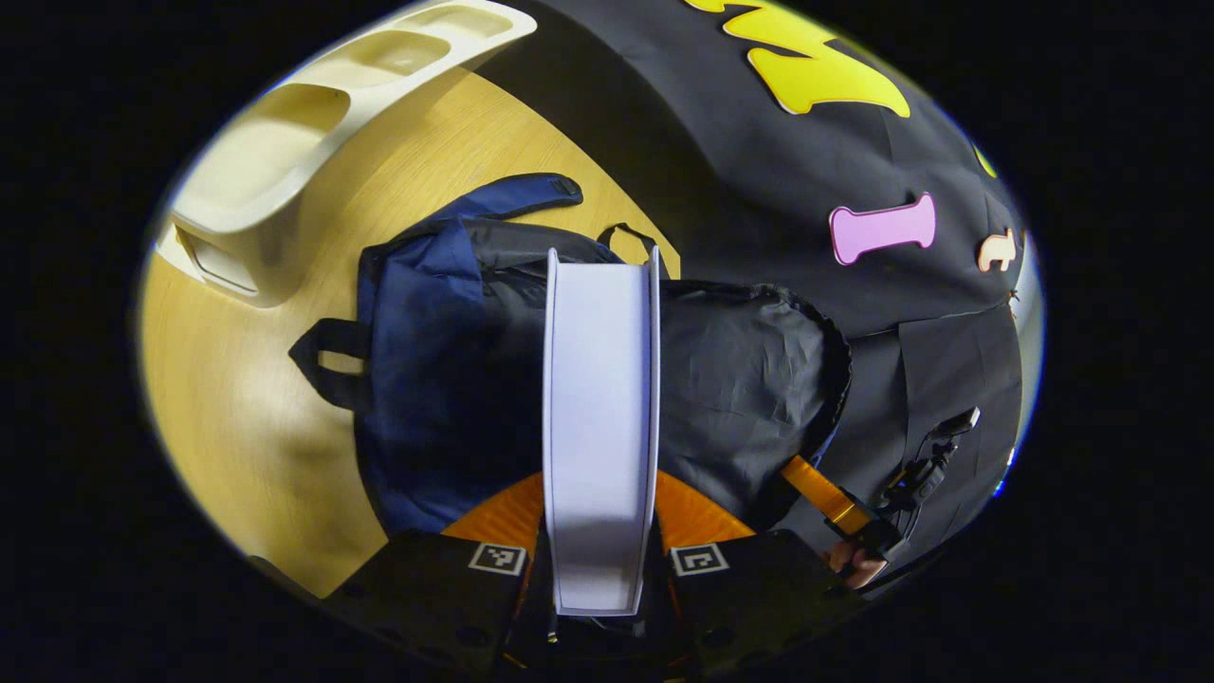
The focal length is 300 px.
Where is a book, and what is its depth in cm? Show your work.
Position in the image: (598, 399)
Edge pixels: (542, 433), (658, 433)
Size in the image = 658 - 542 = 116 px
Actual size ≈ 3.8 cm
Distance from the camera = focal length * actual size / size in the image = 300 * 3.8 / 116 = 9.8 cm
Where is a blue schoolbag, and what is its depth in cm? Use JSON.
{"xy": [428, 361], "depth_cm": 18.7}
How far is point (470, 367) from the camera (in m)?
0.212
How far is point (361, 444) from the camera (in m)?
0.153
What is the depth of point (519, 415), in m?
0.233
